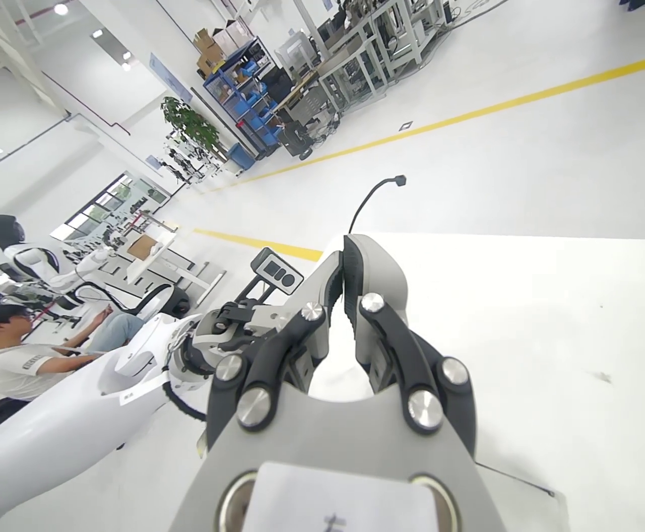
Input: Which one is farther, camera-wise: pixel (498, 215) or pixel (420, 144)?
Output: pixel (420, 144)
Input: Which one is farther, camera-wise: pixel (150, 261) or pixel (177, 447)?
Output: Pixel (150, 261) lies farther out.
Input: What depth would a depth sensor at the camera report for pixel (498, 480)? I need it in m.
Output: Depth: 0.23 m.
Input: Which of pixel (598, 49) and pixel (207, 161) is at the greater distance from the camera?
Output: pixel (207, 161)
Input: how far is it pixel (177, 447) to pixel (150, 261)
I need it in m.
Output: I get 1.50 m.
Input: How far is pixel (207, 161) from pixel (420, 144)? I need it in m.
Output: ~5.42 m
